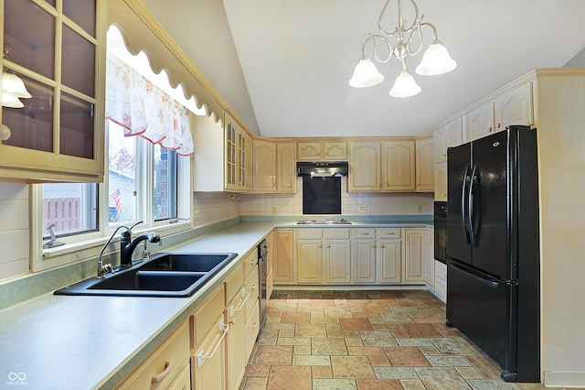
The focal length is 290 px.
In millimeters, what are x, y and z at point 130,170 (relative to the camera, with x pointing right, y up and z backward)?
(-1134, 169, -2025)

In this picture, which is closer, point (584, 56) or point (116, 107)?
point (116, 107)

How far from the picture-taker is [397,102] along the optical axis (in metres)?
3.68

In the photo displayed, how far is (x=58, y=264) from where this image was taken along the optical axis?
123 centimetres

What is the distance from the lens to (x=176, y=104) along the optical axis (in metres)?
2.26

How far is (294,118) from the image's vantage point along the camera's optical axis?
4047 millimetres

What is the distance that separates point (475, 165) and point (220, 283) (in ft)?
7.15

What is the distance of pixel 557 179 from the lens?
6.58 ft

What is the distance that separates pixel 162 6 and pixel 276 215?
320 cm

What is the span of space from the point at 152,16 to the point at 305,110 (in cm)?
273

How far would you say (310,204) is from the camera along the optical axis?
4.54m

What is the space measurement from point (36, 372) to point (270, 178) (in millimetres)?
3715

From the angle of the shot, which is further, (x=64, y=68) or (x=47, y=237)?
(x=47, y=237)

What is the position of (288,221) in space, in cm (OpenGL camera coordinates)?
(-6, -40, -450)

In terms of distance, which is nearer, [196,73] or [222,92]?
[196,73]

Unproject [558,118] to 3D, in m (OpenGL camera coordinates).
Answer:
(1.85, 0.53, -2.01)

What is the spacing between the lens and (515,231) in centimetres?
201

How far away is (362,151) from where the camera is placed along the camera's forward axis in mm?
4305

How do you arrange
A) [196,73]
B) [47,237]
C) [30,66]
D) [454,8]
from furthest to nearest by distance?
1. [454,8]
2. [196,73]
3. [47,237]
4. [30,66]

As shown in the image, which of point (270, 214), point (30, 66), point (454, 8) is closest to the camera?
point (30, 66)

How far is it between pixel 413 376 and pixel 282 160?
306cm

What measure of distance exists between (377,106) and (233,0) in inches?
83.9

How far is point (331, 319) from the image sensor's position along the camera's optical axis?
310 centimetres
